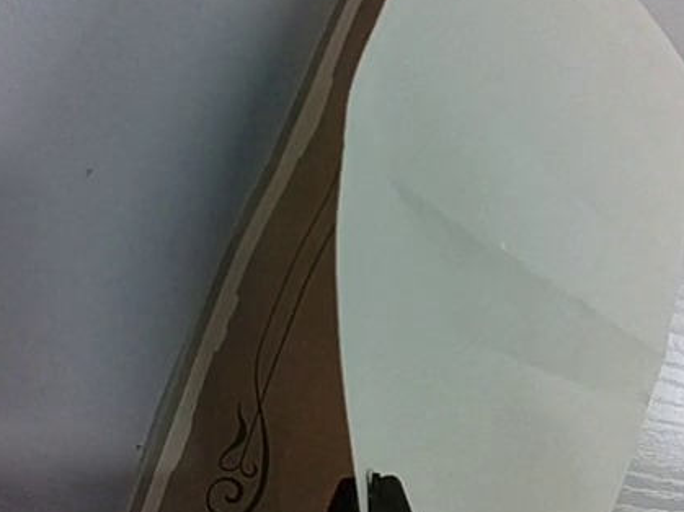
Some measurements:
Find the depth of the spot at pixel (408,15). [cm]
It's 12.9 cm away.

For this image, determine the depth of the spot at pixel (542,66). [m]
Roughly 0.141 m from the viewpoint.

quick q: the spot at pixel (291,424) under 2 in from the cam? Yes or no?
no

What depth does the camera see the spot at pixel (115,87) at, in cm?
The spot at pixel (115,87) sits about 10.7 cm away.

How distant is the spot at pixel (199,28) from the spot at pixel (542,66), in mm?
The distance is about 92 mm.

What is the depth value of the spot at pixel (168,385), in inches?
4.3 in from the camera.

